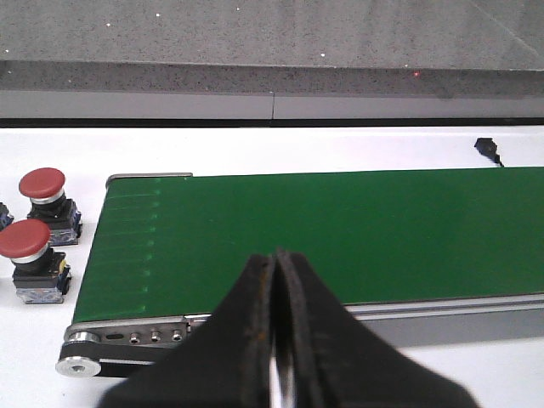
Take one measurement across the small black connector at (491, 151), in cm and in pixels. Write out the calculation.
Actual span ~ 4.4 cm
Opposite edges: (478, 138), (501, 161)
Span in the image = sqrt((501 - 478)**2 + (161 - 138)**2) = 33 px
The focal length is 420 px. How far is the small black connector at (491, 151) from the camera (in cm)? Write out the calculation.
Depth = focal length * actual span / span in the image = 420 * 4.4 / 33 = 56.0 cm
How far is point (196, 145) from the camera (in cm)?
55.1
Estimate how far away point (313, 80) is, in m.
0.546
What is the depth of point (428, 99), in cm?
59.8
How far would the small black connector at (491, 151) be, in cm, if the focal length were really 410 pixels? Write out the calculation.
Depth = focal length * actual span / span in the image = 410 * 4.4 / 33 = 54.7 cm
